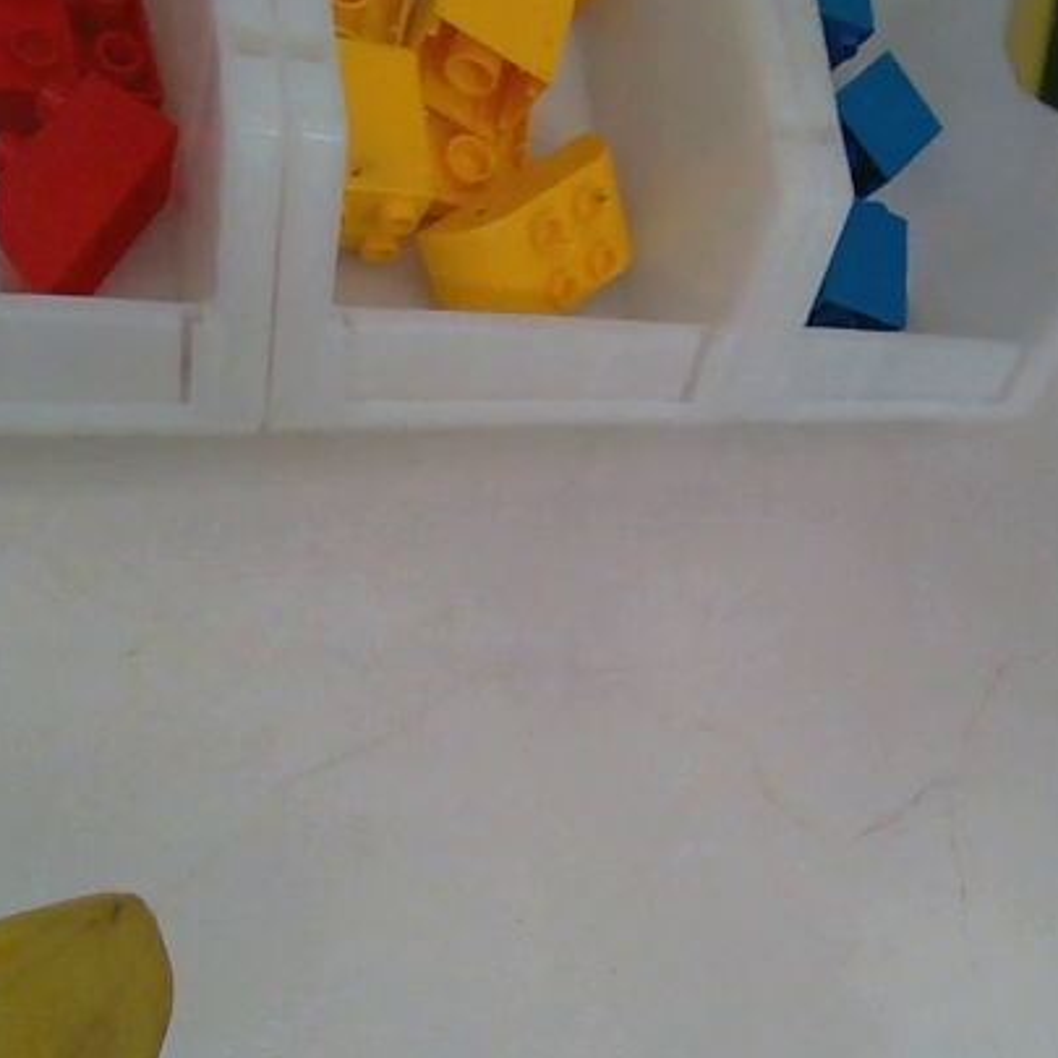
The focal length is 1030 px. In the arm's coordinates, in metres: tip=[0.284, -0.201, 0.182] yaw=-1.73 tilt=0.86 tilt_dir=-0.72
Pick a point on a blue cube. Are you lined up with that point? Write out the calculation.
Blue cube: at (842, 30)
Going straight down, the gripper lands at: (295, 875)
Error right in the image ≈ 0.139 m
Error up in the image ≈ 0.256 m
Image right, in the arm's axes = (cos(yaw), sin(yaw)) = (cos(-1.73), sin(-1.73)) = (-0.159, -0.987)
Image up, in the arm's axes = (-sin(yaw), cos(yaw)) = (0.987, -0.159)
Move = error right × image right + error up × image up = 0.139 × (-0.159, -0.987) + 0.256 × (0.987, -0.159) = (0.231, -0.178) m
Target = tip + move = (0.284, -0.201) + (0.231, -0.178) = (0.515, -0.379) m
Length of the move = √(0.231² + (-0.178)²) = 0.292 m
Lined up (within 0.02 m)? 0.292 ≥ 0.02, so no
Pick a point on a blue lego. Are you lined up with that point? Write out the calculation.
Blue lego: at (886, 121)
Going straight down, the gripper lands at: (295, 875)
Error right in the image ≈ 0.155 m
Error up in the image ≈ 0.226 m
Image right, in the arm's axes = (cos(yaw), sin(yaw)) = (cos(-1.73), sin(-1.73)) = (-0.159, -0.987)
Image up, in the arm's axes = (-sin(yaw), cos(yaw)) = (0.987, -0.159)
Move = error right × image right + error up × image up = 0.155 × (-0.159, -0.987) + 0.226 × (0.987, -0.159) = (0.198, -0.189) m
Target = tip + move = (0.284, -0.201) + (0.198, -0.189) = (0.482, -0.390) m
Length of the move = √(0.198² + (-0.189)²) = 0.274 m
Lined up (within 0.02 m)? 0.274 ≥ 0.02, so no
